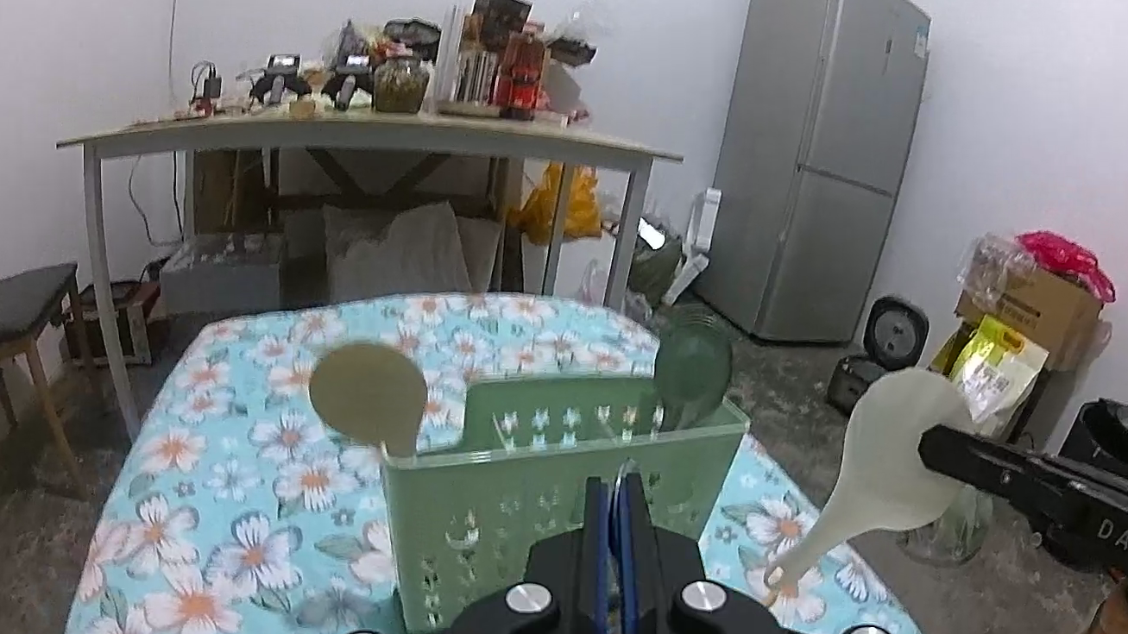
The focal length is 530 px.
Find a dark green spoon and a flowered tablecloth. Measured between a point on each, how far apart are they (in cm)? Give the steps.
Dark green spoon: pixel (693, 368), depth ≈ 28.6 cm
Flowered tablecloth: pixel (198, 546), depth ≈ 26.1 cm
Difference across the image ≈ 33.7 cm
Depth difference = 28.6 - 26.1 = 2.5 cm
Distance = √(difference across the image² + depth difference²) = √(33.7² + 2.5²) = 33.8 cm
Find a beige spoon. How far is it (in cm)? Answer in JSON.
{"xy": [368, 392], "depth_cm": 22.8}
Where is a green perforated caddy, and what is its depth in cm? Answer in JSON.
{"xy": [551, 476], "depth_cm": 22.7}
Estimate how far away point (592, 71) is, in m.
1.977
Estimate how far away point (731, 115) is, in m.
2.193
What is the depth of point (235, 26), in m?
1.390
